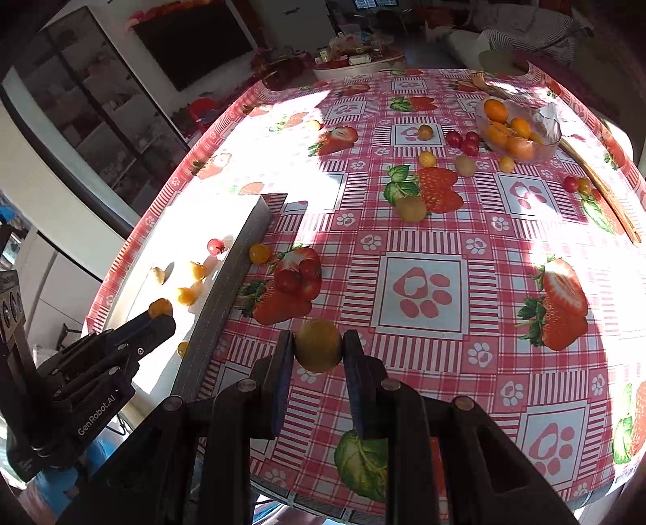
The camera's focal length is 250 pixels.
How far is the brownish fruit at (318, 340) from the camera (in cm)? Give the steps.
Actual size ≈ 2.6 cm
Edges: (318, 318), (318, 372)
Apparent size = 372 - 318 = 54 px
Distance = focal length * actual size / apparent size = 250 * 2.6 / 54 = 12.0 cm
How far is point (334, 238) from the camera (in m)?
0.238
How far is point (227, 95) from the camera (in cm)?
213.3
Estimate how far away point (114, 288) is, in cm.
29.5
